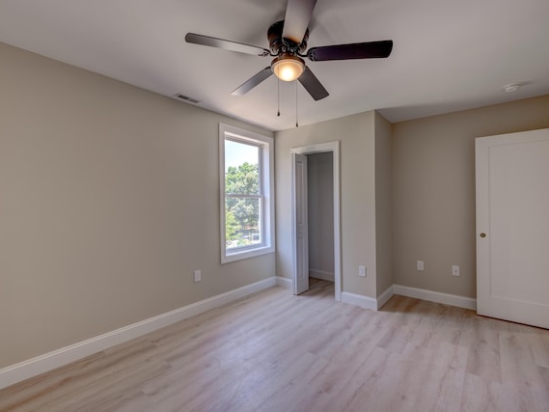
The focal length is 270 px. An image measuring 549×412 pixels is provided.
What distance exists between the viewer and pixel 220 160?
3.39 m

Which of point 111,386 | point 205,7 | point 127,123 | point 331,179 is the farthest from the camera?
point 331,179

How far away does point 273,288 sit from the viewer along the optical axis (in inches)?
158

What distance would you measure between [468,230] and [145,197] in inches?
147

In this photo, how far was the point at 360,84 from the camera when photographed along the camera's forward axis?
2513mm

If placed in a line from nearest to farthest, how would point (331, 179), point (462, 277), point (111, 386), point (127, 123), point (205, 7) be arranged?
point (205, 7)
point (111, 386)
point (127, 123)
point (462, 277)
point (331, 179)

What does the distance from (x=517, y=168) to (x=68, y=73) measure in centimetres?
437

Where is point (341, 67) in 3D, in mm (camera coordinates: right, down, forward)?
(559, -1160, 2200)

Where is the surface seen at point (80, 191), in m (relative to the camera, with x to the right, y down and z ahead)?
(-1.65, -0.12, 2.31)

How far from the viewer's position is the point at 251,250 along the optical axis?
3859 mm

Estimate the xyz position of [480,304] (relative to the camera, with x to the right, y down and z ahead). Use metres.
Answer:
(2.35, 1.12, 2.95)

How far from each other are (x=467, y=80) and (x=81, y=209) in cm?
365

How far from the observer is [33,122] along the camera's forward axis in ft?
6.84

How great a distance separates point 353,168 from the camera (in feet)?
11.0

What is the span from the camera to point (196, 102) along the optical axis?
119 inches

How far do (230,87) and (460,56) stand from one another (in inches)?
77.4

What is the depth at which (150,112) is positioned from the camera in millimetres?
2758

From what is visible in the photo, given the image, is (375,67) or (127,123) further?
(127,123)

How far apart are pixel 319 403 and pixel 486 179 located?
2.87 metres

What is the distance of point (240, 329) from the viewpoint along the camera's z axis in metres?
2.77

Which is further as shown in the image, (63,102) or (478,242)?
(478,242)

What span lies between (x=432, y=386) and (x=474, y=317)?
1.53m
